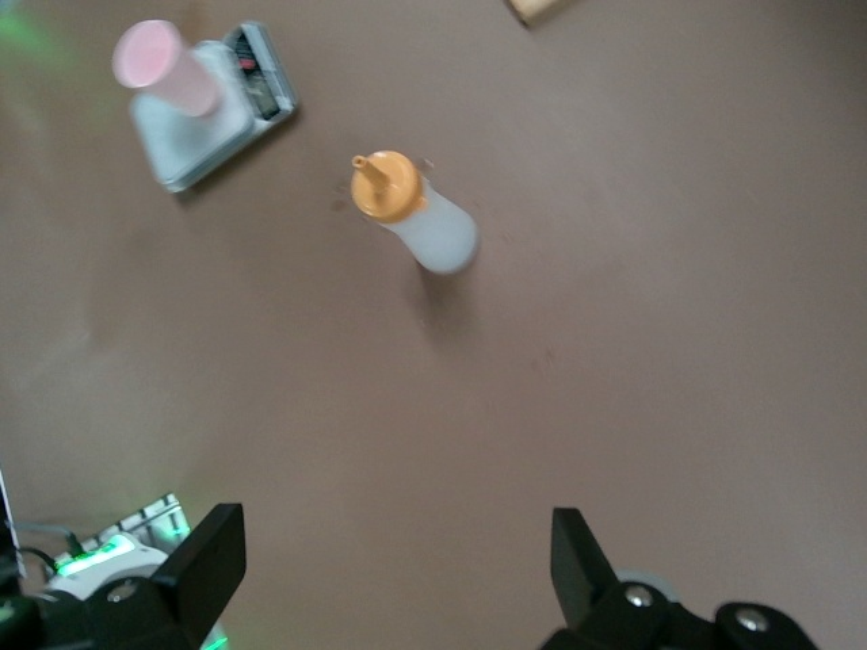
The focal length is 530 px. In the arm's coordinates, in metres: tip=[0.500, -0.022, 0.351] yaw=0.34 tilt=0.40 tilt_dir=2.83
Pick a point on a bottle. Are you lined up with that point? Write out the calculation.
Bottle: pixel (389, 190)
Where the gripper would land: (540, 431)
Gap right in the image ~ -0.085 m
Gap up in the image ~ 0.189 m
Image right, in the arm's axes = (cos(yaw), sin(yaw)) = (cos(0.34), sin(0.34)) = (0.943, 0.333)
Image up, in the arm's axes = (-sin(yaw), cos(yaw)) = (-0.333, 0.943)
Move = gap right * image right + gap up * image up = -0.085 * (0.943, 0.333) + 0.189 * (-0.333, 0.943) = (-0.143, 0.150) m
Goal = tip + move = (0.500, -0.022) + (-0.143, 0.150) = (0.357, 0.128) m
Length of the move = sqrt((-0.143)**2 + 0.150**2) = 0.207 m
Lined up (within 0.02 m)? 0.207 >= 0.02, so no
